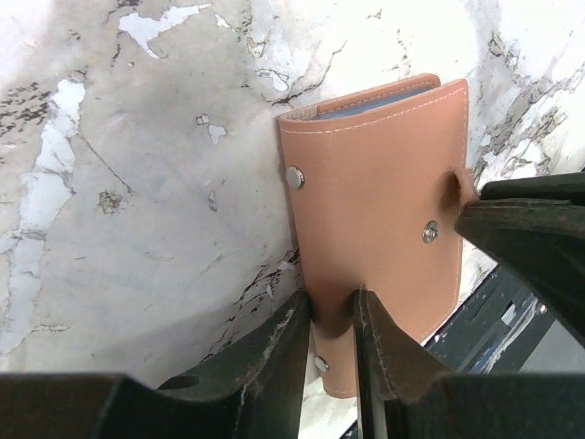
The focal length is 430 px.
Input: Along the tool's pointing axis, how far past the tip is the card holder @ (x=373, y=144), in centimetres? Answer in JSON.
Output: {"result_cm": 2.2}
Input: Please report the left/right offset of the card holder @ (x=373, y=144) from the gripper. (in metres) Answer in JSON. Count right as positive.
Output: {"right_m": 0.014}
